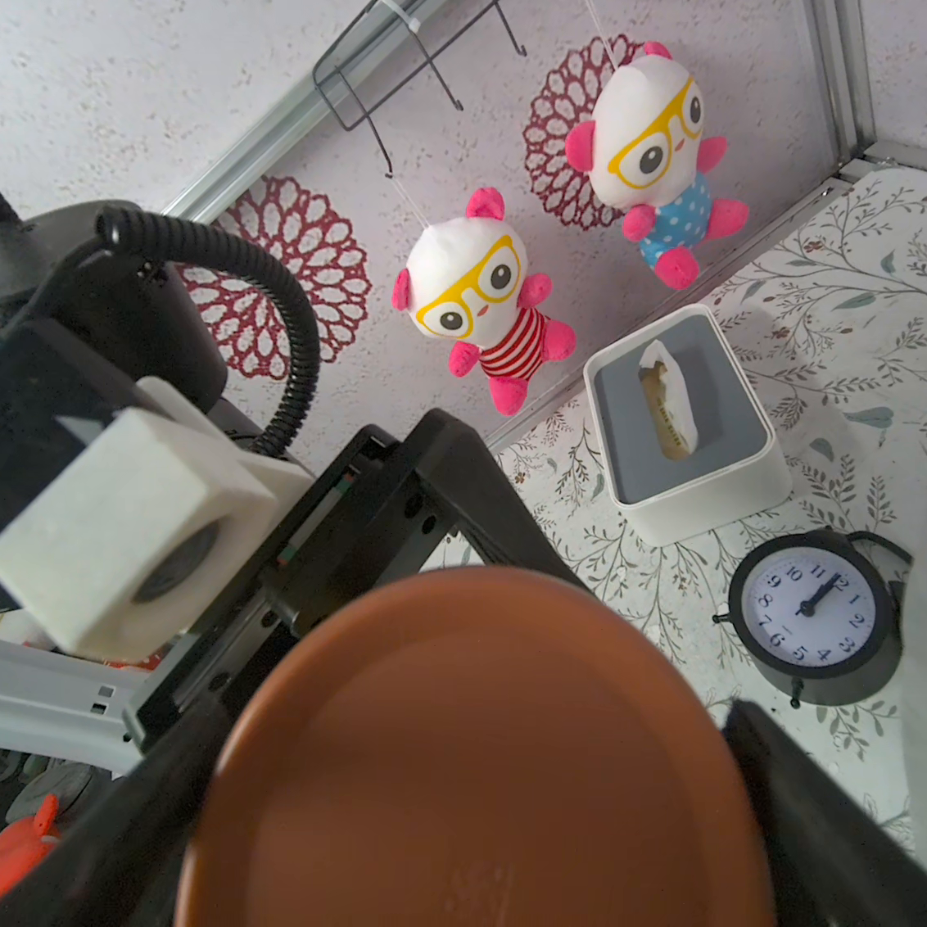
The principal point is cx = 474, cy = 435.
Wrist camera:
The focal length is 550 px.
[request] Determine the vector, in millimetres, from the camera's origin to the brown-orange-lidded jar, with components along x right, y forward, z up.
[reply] (0, 72, -42)
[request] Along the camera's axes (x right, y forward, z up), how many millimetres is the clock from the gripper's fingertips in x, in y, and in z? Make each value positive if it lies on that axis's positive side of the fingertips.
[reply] (205, 240, -53)
